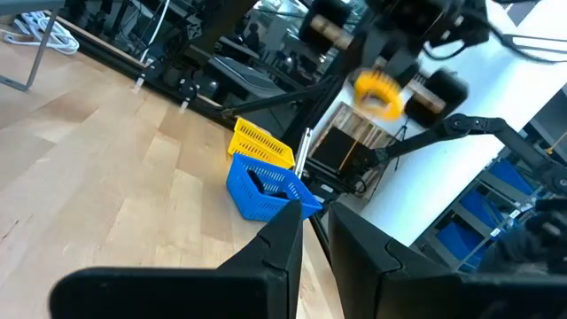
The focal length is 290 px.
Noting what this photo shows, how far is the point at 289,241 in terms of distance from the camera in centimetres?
7.2

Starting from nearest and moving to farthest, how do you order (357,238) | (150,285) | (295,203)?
(150,285), (357,238), (295,203)

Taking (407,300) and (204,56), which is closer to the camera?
(407,300)

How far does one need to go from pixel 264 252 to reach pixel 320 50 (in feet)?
0.96

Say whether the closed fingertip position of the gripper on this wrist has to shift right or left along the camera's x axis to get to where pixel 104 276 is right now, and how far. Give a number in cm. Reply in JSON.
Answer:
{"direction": "left", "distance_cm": 3.3}

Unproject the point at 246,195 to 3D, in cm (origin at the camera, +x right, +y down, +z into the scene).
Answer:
(-6.0, 4.8, 44.0)

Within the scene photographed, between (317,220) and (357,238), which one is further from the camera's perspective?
(317,220)

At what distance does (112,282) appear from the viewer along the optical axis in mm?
36

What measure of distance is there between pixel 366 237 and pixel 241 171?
1.297ft

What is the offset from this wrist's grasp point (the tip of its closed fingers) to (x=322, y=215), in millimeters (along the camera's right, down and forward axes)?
(66, 91, 500)

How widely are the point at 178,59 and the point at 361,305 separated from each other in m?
0.68

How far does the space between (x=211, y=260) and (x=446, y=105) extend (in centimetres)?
31.2

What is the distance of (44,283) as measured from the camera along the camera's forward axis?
0.21 metres

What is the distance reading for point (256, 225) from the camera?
1.481 ft

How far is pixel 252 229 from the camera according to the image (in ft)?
1.41

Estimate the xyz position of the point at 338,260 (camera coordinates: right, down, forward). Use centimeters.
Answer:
(1.6, 3.0, 8.8)

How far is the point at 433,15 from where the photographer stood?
0.28 m

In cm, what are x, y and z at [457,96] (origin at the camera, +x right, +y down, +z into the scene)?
(18.0, -7.1, 29.9)

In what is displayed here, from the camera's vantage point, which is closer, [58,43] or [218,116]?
[58,43]

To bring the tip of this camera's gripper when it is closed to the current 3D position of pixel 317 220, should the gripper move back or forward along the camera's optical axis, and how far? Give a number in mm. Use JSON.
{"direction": "forward", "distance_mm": 464}

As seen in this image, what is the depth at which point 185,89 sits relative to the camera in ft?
2.25

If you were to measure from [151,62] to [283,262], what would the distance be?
0.70m

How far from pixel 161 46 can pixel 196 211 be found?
425 millimetres

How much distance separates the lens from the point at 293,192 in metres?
0.55

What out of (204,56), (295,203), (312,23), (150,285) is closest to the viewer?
(150,285)

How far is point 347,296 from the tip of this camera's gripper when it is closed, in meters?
0.04

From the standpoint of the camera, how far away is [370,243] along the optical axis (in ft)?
0.23
